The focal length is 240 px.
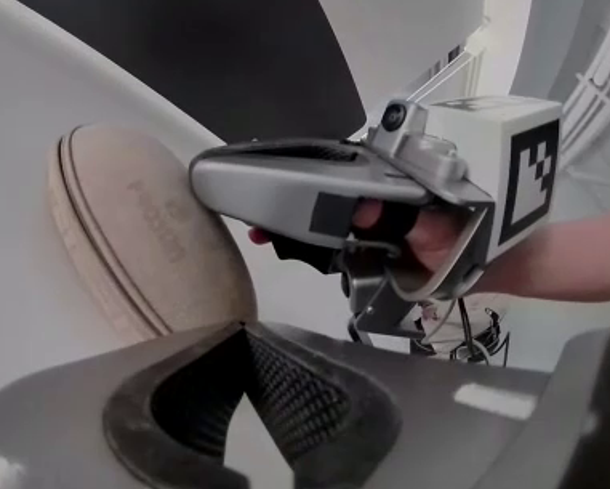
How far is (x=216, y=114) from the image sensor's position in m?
0.307

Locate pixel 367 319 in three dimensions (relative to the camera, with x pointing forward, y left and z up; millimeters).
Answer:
(157, -41, -48)

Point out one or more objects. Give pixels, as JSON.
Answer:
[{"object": "case", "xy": [138, 230]}]

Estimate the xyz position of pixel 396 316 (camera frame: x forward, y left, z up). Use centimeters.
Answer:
(15.9, -6.0, -4.7)

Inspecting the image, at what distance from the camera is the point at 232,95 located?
0.292 metres

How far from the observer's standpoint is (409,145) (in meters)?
0.115

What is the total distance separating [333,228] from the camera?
0.102 m

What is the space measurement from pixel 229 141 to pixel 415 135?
0.328 m

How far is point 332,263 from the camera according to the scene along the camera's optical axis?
0.557 feet

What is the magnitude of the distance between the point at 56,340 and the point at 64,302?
20 mm

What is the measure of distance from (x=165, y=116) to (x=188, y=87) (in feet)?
0.166

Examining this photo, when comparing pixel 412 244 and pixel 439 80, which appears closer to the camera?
pixel 412 244

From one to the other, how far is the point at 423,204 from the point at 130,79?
0.334m

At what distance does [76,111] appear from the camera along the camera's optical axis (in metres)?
0.125

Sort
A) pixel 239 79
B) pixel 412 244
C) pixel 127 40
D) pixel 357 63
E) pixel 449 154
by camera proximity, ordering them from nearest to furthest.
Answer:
1. pixel 449 154
2. pixel 412 244
3. pixel 127 40
4. pixel 239 79
5. pixel 357 63

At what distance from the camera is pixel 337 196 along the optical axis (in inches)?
3.69

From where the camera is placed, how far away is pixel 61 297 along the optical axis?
0.278ft
